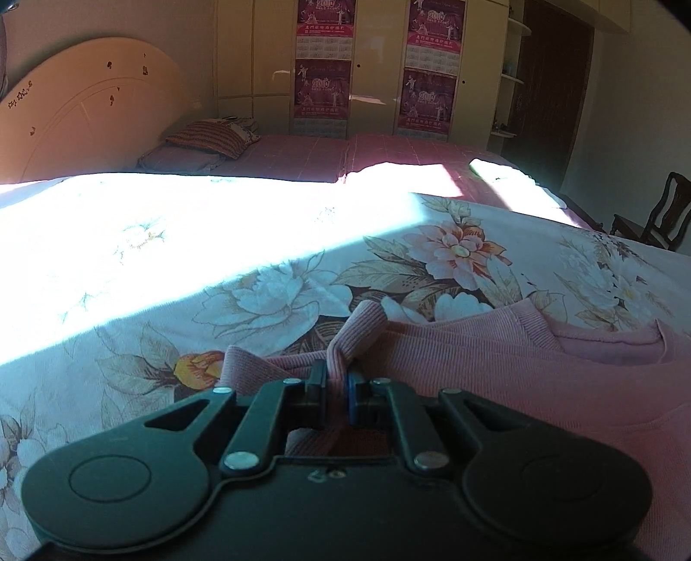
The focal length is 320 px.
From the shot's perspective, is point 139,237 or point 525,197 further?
point 525,197

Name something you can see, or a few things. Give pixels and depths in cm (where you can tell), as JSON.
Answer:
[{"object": "floral bedsheet", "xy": [268, 276], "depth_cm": 21.3}, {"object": "striped pillow", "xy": [207, 137], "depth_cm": 127.4}, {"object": "pink sweater", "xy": [496, 367], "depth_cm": 15.4}, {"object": "cream headboard", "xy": [82, 117]}, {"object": "ribbed sleeve cuff", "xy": [360, 324], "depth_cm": 14.7}]

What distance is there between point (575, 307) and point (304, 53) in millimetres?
2215

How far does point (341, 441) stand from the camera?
122mm

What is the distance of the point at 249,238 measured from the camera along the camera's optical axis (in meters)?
0.25

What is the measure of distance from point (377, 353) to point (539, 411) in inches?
3.59

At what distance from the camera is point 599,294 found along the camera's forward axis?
0.22 m

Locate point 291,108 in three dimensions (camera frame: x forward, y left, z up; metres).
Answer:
(1.941, 0.316, 1.276)

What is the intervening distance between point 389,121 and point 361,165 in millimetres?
1126

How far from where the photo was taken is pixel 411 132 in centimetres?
203.1

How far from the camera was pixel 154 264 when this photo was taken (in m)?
0.22

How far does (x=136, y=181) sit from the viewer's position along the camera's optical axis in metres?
0.33

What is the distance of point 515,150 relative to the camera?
2.39m

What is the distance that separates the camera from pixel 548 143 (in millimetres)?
2307

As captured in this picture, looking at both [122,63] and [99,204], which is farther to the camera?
[122,63]

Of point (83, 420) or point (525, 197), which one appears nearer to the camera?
point (83, 420)

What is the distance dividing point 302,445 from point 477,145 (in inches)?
98.58

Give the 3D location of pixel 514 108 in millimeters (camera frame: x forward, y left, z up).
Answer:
(2144, -1534, 1609)
